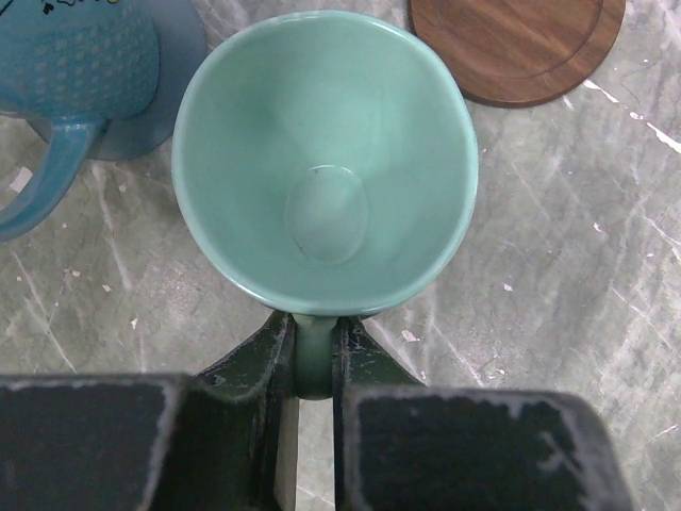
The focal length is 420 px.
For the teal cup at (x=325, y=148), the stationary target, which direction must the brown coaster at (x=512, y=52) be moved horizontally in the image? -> left
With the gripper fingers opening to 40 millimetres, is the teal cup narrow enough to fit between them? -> no
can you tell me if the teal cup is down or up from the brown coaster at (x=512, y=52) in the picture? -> down
